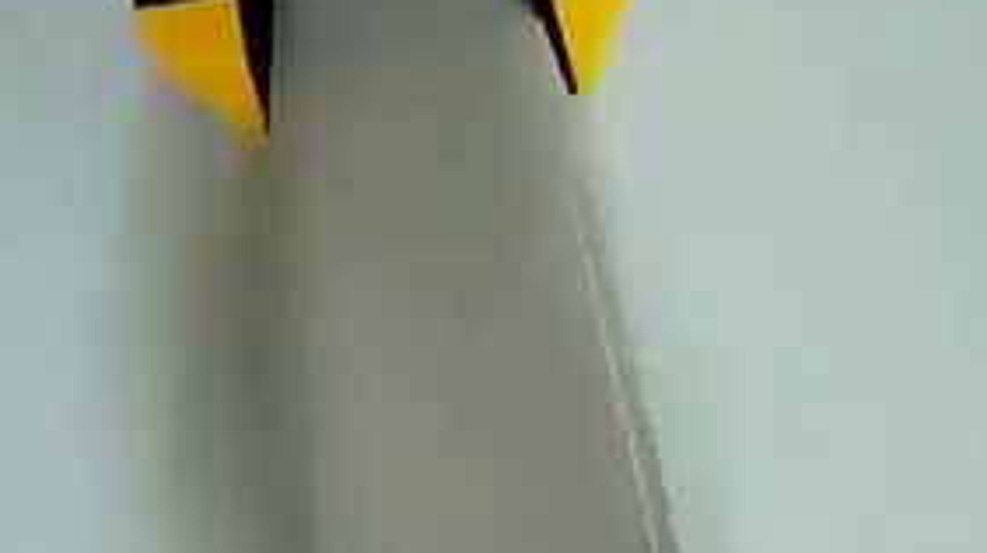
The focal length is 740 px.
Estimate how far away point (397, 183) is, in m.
0.120
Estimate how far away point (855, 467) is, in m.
0.137
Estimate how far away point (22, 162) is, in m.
0.158
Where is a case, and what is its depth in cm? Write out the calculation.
Position in the image: (481, 488)
Edges: (301, 436), (622, 363)
Size in the image = sqrt((622 - 301)^2 + (436 - 363)^2) = 329 px
True size ≈ 5.0 cm
Distance from the camera = focal length * true size / size in the image = 740 * 5.0 / 329 = 11.2 cm
